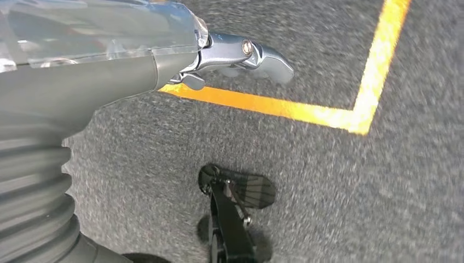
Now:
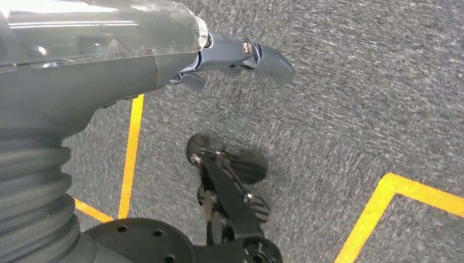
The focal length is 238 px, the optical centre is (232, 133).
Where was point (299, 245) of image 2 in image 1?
out of view
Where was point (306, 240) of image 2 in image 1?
out of view
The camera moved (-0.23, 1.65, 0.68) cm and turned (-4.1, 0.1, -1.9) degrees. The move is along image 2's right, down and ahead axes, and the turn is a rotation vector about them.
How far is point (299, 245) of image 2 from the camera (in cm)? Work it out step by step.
In image 1: out of view, so can't triangulate
Depth by eye ≈ 59.1 cm
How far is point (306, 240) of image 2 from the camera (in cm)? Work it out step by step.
In image 1: out of view, so can't triangulate
Depth by eye ≈ 58.2 cm
